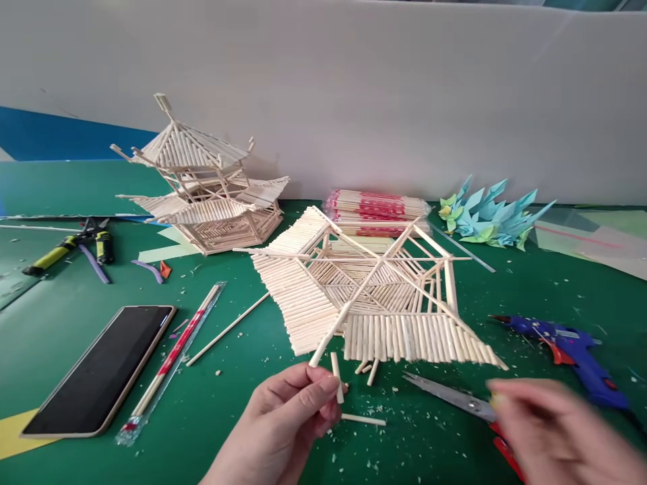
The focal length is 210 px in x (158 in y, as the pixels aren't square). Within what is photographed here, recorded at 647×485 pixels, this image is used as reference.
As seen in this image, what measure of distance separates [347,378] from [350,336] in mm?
125

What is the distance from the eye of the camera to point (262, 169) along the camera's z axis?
0.467 meters

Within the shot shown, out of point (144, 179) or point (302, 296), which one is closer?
point (302, 296)

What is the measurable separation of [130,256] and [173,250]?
71mm

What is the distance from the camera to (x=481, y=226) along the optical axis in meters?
0.432

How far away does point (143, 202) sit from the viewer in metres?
0.358

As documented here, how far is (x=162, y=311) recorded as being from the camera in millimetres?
316

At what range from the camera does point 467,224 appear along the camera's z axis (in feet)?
1.491

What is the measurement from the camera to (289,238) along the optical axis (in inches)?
11.61

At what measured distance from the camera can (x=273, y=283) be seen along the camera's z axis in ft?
0.768

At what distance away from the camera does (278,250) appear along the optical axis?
0.277 m

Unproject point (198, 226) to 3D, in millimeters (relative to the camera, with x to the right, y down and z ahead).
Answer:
(-274, -47, 473)

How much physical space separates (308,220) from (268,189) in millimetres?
142

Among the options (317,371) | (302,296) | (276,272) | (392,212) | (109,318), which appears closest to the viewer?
(317,371)

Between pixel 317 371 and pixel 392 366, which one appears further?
pixel 392 366

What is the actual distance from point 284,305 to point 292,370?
2.75 inches

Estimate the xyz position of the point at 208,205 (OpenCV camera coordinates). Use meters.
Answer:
(-0.188, -0.080, 0.351)

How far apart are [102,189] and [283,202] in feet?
1.329

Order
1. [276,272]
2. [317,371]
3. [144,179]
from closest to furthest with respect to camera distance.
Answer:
[317,371] < [276,272] < [144,179]

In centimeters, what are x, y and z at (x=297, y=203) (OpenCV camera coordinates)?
(-7.0, -14.1, 57.5)

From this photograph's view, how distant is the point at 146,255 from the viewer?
0.415 m

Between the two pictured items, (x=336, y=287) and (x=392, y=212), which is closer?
(x=336, y=287)

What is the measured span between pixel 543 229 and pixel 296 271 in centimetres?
62.3
